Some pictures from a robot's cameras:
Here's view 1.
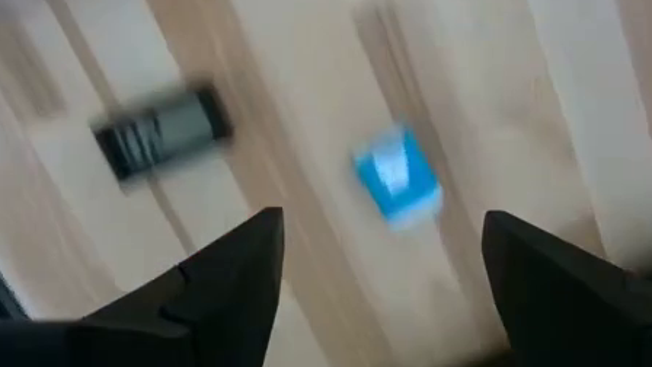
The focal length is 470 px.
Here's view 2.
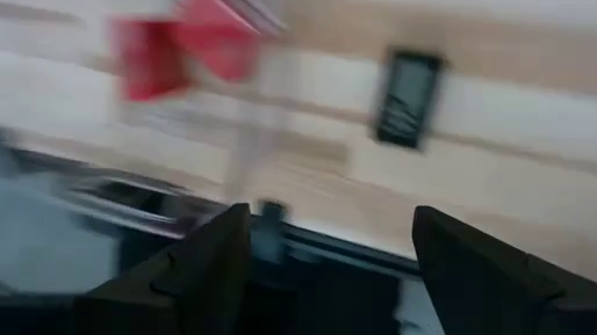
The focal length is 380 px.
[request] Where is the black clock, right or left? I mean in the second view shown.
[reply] right
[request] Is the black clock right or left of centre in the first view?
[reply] left
